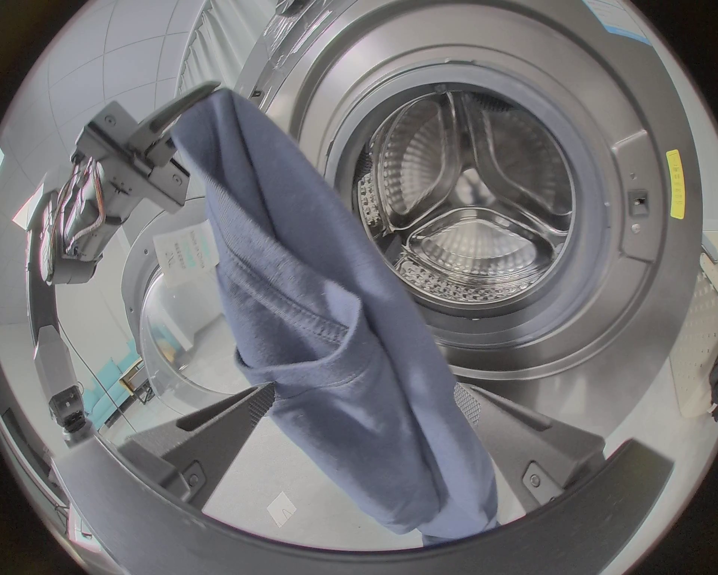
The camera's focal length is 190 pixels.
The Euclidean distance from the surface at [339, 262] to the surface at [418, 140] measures 45.3 cm.
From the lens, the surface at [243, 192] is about 8.9 cm away.
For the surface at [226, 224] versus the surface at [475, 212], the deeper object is the surface at [475, 212].
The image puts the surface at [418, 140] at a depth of 38.0 cm.
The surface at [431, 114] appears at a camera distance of 32.3 cm.
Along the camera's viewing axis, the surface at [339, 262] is 10.5 cm out.
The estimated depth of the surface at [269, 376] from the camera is 9.6 cm.
